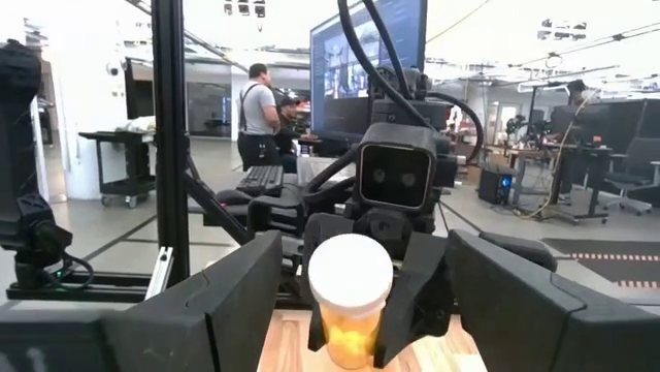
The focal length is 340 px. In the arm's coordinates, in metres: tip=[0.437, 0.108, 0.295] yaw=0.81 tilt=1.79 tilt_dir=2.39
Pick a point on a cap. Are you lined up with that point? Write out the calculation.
Cap: pixel (351, 271)
Going straight down, the gripper lands at: (366, 247)
Error right in the image ≈ -0.006 m
Error up in the image ≈ -0.006 m
Image right, in the arm's axes = (cos(yaw), sin(yaw)) = (cos(0.81), sin(0.81)) = (0.689, 0.724)
Image up, in the arm's axes = (-sin(yaw), cos(yaw)) = (-0.724, 0.689)
Move = error right · image right + error up · image up = -0.006 · (0.689, 0.724) + (-0.006) · (-0.724, 0.689) = (0.000, -0.008) m
New position = tip + move = (0.437, 0.108) + (0.000, -0.008) = (0.437, 0.100) m
Length of the move = √(0.000² + (-0.008)²) = 0.008 m
Lined up (within 0.02 m)? 0.008 < 0.02, so yes
